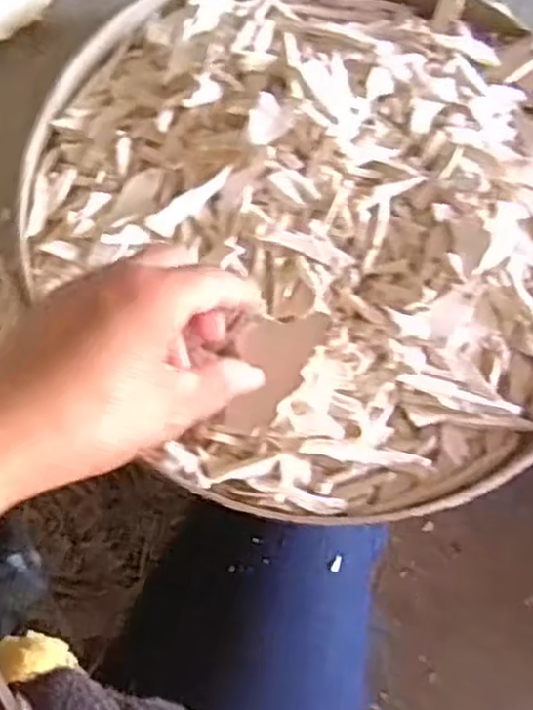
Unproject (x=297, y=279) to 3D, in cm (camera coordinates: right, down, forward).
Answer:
(1.4, -3.7, 38.2)

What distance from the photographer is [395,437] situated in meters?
0.386

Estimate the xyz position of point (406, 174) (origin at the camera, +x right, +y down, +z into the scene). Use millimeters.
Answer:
(69, -90, 393)

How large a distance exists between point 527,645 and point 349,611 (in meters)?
0.568

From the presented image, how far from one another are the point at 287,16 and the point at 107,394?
0.882 feet

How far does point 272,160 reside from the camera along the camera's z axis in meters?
0.379

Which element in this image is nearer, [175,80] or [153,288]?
[153,288]

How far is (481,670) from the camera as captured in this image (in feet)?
3.073

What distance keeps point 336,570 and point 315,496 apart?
0.093 metres

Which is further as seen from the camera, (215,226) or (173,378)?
(215,226)

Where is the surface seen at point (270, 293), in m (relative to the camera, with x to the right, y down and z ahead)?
(0.002, -0.031, 0.388)

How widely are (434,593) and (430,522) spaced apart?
8.4 centimetres

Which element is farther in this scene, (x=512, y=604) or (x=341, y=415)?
(x=512, y=604)

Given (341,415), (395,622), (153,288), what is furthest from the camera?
(395,622)

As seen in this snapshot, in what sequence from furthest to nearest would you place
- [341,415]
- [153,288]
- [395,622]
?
[395,622], [341,415], [153,288]

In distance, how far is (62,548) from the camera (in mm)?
680

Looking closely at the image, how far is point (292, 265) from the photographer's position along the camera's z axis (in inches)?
15.14

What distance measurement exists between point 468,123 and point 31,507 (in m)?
0.494

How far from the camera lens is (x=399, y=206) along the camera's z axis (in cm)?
39.8

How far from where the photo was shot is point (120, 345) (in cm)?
26.9

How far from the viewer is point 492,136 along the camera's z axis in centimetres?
40.0

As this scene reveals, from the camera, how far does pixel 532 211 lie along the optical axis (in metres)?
0.403

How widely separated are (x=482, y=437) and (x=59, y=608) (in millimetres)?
439
